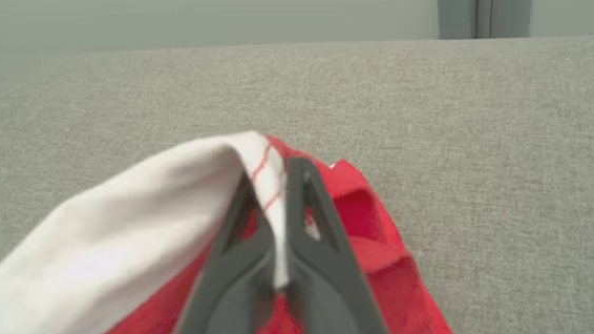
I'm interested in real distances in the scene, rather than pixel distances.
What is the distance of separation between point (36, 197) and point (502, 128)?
26.2cm

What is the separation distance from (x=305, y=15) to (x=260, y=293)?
26.48 inches

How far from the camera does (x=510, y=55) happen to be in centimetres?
30.5

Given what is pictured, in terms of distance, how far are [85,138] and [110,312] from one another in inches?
10.03

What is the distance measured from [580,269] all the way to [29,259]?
193 mm

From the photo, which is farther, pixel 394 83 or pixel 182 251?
pixel 394 83

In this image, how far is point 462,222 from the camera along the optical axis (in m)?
0.23

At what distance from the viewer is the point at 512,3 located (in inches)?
23.69

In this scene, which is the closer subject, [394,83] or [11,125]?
[394,83]

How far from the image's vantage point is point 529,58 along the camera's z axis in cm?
30.0

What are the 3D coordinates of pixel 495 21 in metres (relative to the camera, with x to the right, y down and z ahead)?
(0.237, -0.173, 0.624)

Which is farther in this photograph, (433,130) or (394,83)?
(394,83)

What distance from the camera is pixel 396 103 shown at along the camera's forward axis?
0.29 meters

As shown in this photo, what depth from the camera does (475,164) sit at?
0.25 m

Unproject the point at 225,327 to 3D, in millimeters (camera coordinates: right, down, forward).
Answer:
(-9, 21, 70)

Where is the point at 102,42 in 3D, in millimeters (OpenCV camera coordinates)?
(-335, -214, 865)

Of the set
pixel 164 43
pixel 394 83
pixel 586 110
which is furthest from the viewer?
pixel 164 43

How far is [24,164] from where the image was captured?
1.069ft

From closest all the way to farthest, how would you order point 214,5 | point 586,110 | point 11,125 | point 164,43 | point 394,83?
point 586,110 < point 394,83 < point 11,125 < point 214,5 < point 164,43

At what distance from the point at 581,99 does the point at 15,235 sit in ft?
1.02

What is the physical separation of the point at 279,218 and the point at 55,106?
13.25 inches

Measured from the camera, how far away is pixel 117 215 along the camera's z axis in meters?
0.10

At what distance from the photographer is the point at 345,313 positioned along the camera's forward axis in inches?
2.79
